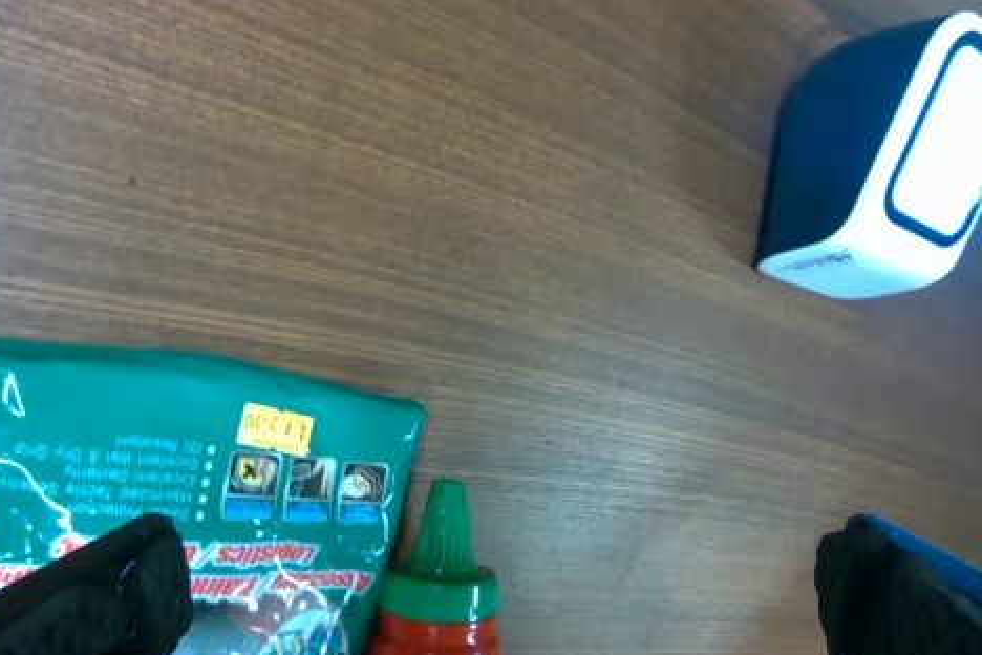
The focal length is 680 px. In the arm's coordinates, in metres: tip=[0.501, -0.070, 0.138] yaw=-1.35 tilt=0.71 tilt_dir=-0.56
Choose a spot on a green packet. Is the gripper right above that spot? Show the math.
Green packet: pixel (72, 437)
Where the gripper would land: (288, 427)
Error right in the picture ~ -0.056 m
Error up in the picture ~ 0.001 m
Picture right, in the arm's axes = (cos(yaw), sin(yaw)) = (cos(-1.35), sin(-1.35)) = (0.219, -0.976)
Picture up, in the arm's axes = (-sin(yaw), cos(yaw)) = (0.976, 0.219)
Move = error right * picture right + error up * picture up = -0.056 * (0.219, -0.976) + 0.001 * (0.976, 0.219) = (-0.011, 0.055) m
Target = tip + move = (0.501, -0.070) + (-0.011, 0.055) = (0.490, -0.015) m
Length of the move = sqrt((-0.011)**2 + 0.055**2) = 0.056 m
Lined up (within 0.02 m)? 0.056 >= 0.02, so no
